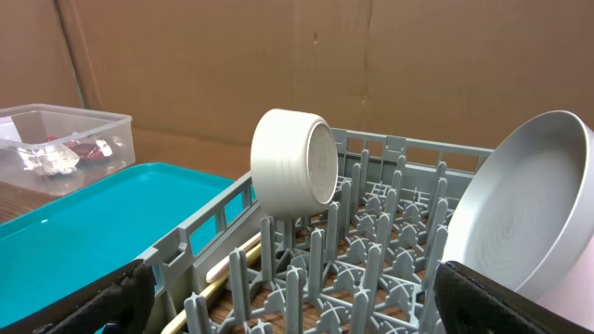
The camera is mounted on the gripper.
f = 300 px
Q: Exercise: find the lateral displacement from the fingertips to the teal tray at pixel (77, 237).
A: Left 29.4 centimeters.
Q: gripper pushed 10 centimeters where it points... still short of the teal tray at pixel (77, 237)?
A: Yes.
